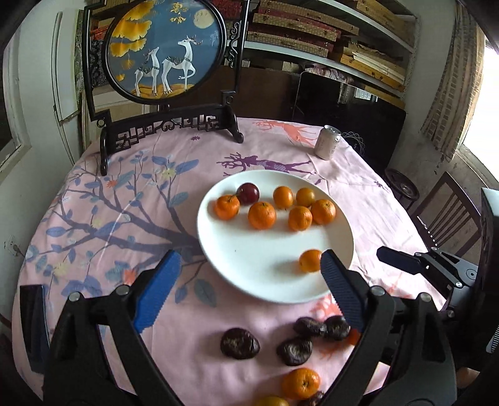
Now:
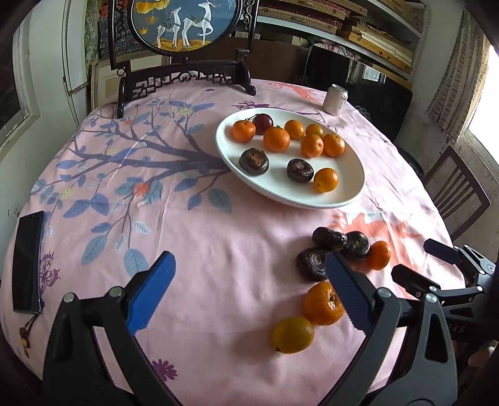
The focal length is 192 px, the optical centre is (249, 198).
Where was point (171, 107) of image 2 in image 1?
[154, 166]
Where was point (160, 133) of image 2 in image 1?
[143, 203]
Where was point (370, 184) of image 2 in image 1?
[360, 249]
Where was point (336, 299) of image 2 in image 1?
[308, 383]
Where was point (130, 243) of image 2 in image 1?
hidden
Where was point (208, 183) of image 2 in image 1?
[193, 272]
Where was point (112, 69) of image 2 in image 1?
[92, 120]
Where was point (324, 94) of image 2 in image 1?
[316, 131]
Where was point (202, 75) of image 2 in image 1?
[186, 122]
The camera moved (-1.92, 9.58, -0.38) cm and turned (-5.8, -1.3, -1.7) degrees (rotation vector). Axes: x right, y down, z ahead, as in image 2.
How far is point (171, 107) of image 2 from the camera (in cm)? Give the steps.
In image 1: (154, 166)
Lens distortion: too large to triangulate
Estimated depth: about 39.0 cm
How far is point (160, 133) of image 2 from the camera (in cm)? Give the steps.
In image 1: (143, 203)
Lens distortion: too large to triangulate
Estimated depth: about 32.3 cm
